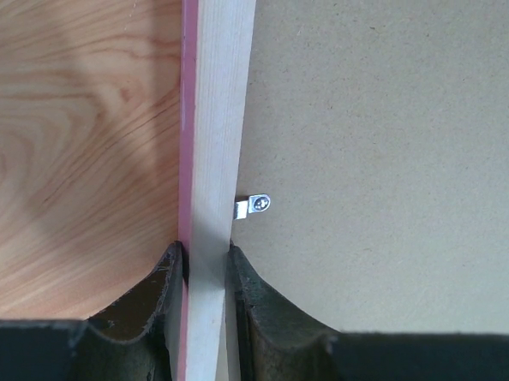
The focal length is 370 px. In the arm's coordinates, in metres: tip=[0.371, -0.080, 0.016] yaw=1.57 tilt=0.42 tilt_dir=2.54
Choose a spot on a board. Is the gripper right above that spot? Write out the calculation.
Board: at (8, 96)
Where the gripper would land: (205, 252)
Gap right in the picture ~ -0.059 m
Gap up in the picture ~ 0.064 m
Picture right, in the arm's axes = (cos(yaw), sin(yaw)) = (cos(1.57), sin(1.57)) = (0.001, 1.000)
Picture up, in the arm's axes = (-sin(yaw), cos(yaw)) = (-1.000, 0.001)
Move = gap right * picture right + gap up * picture up = -0.059 * (0.001, 1.000) + 0.064 * (-1.000, 0.001) = (-0.064, -0.059) m
Target = tip + move = (0.371, -0.080) + (-0.064, -0.059) = (0.307, -0.139) m
Distance to move = sqrt((-0.064)**2 + (-0.059)**2) = 0.087 m
Lined up (within 0.02 m)? 0.087 >= 0.02, so no
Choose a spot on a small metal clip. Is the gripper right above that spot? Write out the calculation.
Small metal clip: at (254, 205)
Where the gripper would land: (205, 252)
Gap right in the picture ~ 0.021 m
Gap up in the picture ~ 0.017 m
Picture right, in the arm's axes = (cos(yaw), sin(yaw)) = (cos(1.57), sin(1.57)) = (0.001, 1.000)
Picture up, in the arm's axes = (-sin(yaw), cos(yaw)) = (-1.000, 0.001)
Move = gap right * picture right + gap up * picture up = 0.021 * (0.001, 1.000) + 0.017 * (-1.000, 0.001) = (-0.017, 0.021) m
Target = tip + move = (0.371, -0.080) + (-0.017, 0.021) = (0.354, -0.059) m
Distance to move = sqrt((-0.017)**2 + 0.021**2) = 0.027 m
Lined up (within 0.02 m)? 0.027 >= 0.02, so no
